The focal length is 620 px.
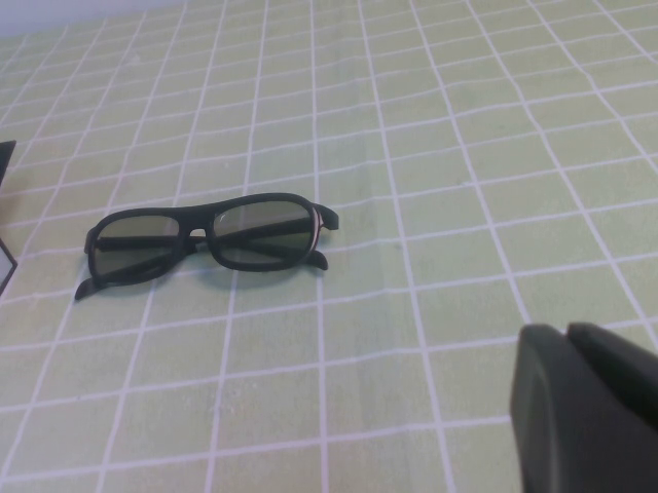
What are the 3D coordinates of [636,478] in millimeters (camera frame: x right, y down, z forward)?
(35, 24, 70)

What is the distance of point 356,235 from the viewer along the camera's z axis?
0.359 meters

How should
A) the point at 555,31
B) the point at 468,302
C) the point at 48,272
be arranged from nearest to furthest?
the point at 468,302
the point at 48,272
the point at 555,31

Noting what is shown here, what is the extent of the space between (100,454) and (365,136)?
0.889 feet

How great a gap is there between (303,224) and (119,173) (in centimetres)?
19.0

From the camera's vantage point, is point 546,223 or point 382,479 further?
point 546,223

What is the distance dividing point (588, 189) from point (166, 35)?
1.647ft

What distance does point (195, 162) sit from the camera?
457mm

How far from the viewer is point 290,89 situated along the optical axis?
52.2cm

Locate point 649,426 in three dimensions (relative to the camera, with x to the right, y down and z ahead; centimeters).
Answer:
(4.3, 2.2, 8.4)

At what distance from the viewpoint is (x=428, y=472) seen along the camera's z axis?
0.798 feet

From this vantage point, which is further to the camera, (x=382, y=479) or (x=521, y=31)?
(x=521, y=31)

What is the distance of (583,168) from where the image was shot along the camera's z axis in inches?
14.58

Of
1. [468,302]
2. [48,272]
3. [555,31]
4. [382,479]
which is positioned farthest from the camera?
[555,31]

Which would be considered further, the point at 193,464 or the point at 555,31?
the point at 555,31

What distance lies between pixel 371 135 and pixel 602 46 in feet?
0.661

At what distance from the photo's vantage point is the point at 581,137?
0.396 meters

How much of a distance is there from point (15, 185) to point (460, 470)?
1.325ft

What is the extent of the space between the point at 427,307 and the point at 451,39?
1.058 feet

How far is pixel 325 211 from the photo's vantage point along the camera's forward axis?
1.198 feet

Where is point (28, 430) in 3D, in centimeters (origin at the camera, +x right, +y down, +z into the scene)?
(-14.0, 8.1, 29.6)

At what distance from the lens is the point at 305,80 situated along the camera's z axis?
53.0 cm

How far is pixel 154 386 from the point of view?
0.302m
